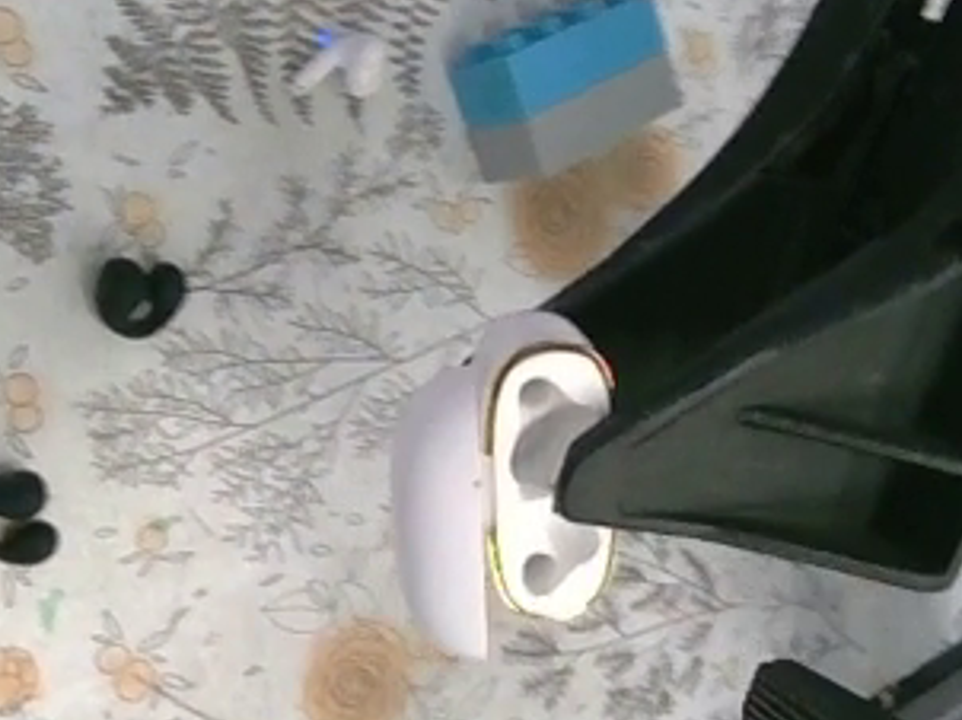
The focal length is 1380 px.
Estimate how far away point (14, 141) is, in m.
0.366
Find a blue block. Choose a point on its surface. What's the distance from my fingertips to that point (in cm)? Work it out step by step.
Where the fingertips would meet: at (343, 675), depth ~ 14.9 cm
Blue block: at (597, 39), depth ~ 42.5 cm
Ahead = object depth - fingertip depth = 42.5 - 14.9 = 27.6 cm
Right of the fingertips ~ 7.5 cm
Down from the fingertips ~ -16.2 cm
Straight-line distance = sqrt(ahead**2 + right**2 + down**2) = sqrt(27.6**2 + 7.5**2 + (-16.2)**2) = 32.9 cm
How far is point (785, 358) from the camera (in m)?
0.232
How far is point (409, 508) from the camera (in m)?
0.228
